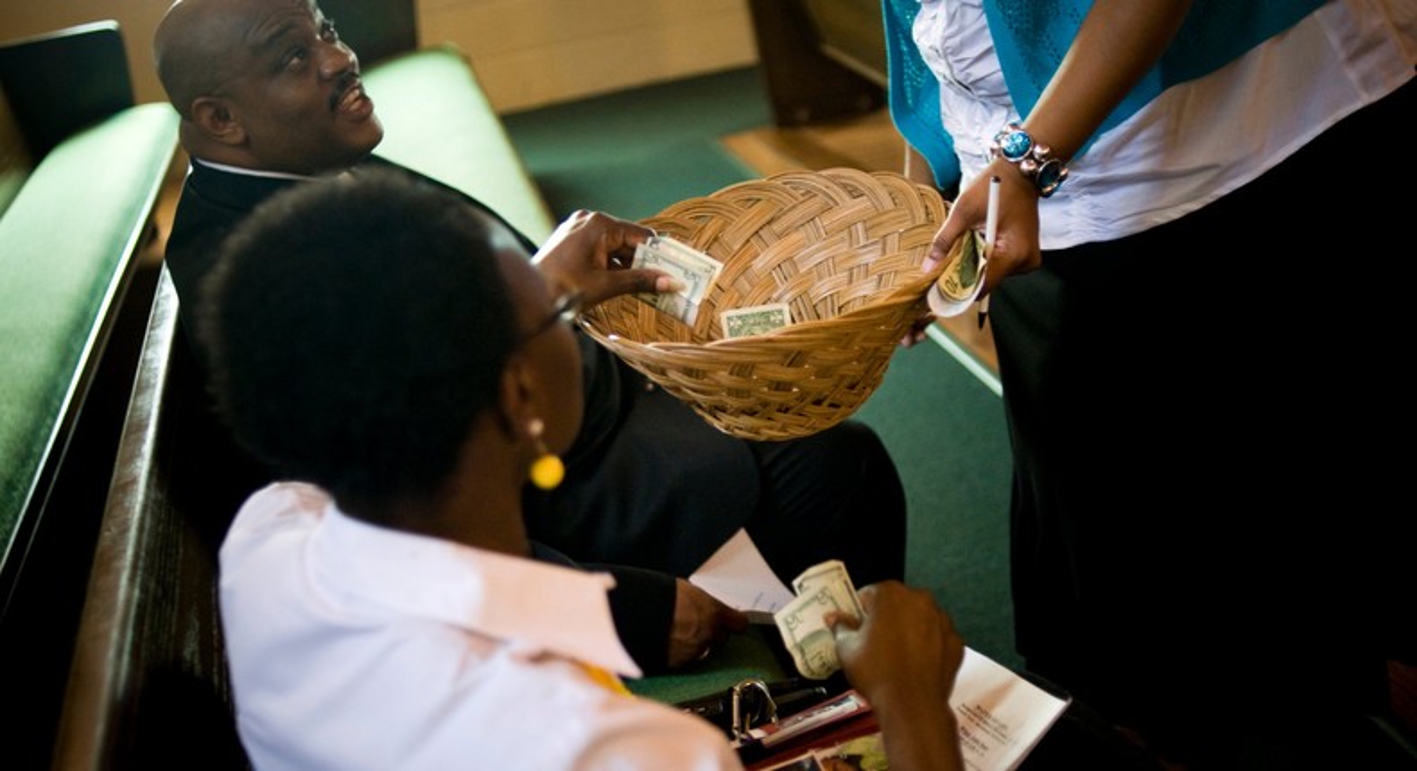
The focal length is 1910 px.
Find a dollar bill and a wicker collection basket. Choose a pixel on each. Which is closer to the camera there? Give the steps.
Dollar bill: pixel (813, 617), depth ≈ 156.1 cm
Wicker collection basket: pixel (793, 266), depth ≈ 195.4 cm
Depths: 156.1 < 195.4
Answer: dollar bill
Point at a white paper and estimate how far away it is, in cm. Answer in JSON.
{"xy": [743, 580], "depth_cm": 193.1}
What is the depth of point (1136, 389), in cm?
187.2
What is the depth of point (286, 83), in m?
2.033
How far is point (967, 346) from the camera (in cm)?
290.9
